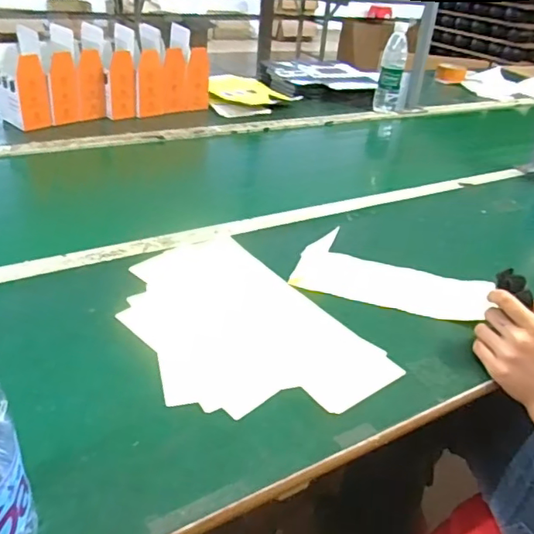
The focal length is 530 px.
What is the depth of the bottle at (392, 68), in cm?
142.7
